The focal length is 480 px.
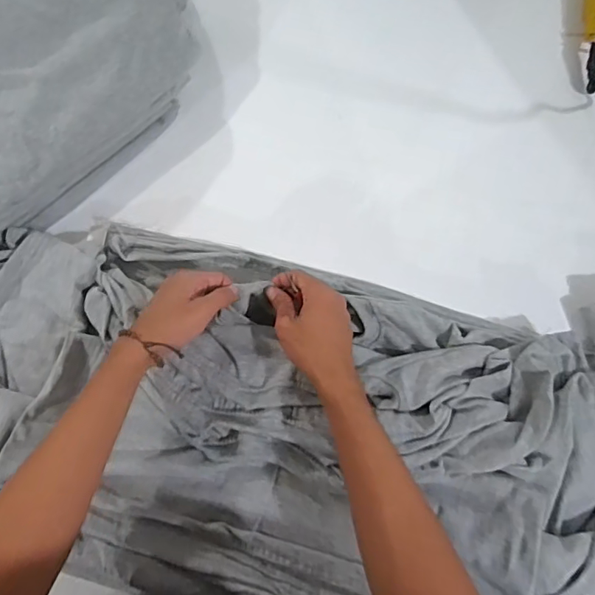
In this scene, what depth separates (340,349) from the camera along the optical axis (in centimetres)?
50.9

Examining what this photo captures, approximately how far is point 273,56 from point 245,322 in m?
0.43

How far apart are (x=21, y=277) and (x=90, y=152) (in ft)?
0.56

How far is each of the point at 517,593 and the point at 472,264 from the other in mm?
361

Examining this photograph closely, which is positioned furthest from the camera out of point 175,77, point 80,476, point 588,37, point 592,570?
point 588,37

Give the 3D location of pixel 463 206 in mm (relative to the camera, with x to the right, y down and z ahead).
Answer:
(233, -131, 674)

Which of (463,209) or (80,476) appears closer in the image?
(80,476)

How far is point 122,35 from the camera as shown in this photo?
0.55m

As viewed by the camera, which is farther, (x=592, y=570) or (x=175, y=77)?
(x=175, y=77)

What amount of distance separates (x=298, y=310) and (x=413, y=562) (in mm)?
242

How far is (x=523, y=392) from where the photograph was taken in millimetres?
575

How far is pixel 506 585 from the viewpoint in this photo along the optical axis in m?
0.53

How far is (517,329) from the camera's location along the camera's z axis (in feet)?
2.09

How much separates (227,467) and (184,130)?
440 mm

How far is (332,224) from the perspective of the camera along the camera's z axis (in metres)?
0.67

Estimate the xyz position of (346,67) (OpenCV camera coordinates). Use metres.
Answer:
(0.075, -0.356, 0.701)

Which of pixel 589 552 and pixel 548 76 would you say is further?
pixel 548 76

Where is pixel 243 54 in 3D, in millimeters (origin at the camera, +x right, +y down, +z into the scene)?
(-83, -376, 693)

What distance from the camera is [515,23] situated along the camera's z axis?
0.77m

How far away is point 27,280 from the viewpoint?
21.98 inches

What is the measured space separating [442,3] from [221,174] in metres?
0.50

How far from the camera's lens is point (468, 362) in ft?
1.89

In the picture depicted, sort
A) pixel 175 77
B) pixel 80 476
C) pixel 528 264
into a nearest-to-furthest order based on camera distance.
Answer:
pixel 80 476, pixel 175 77, pixel 528 264
